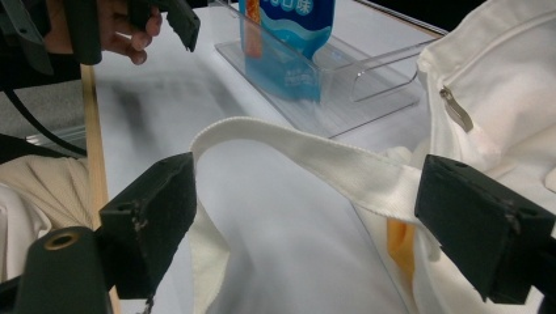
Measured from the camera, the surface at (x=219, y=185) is 24 centimeters away.
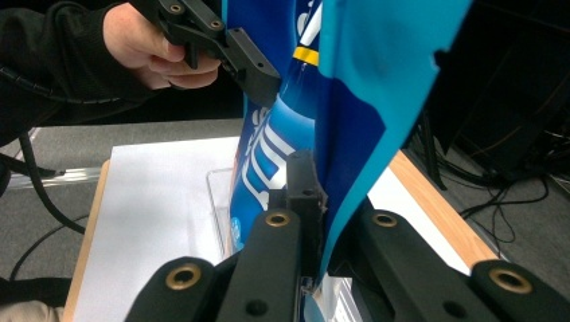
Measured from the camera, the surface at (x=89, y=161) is 137 centimeters away.
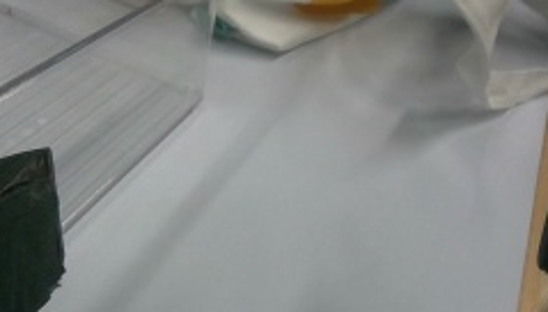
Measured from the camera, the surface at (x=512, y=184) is 28 centimeters away.
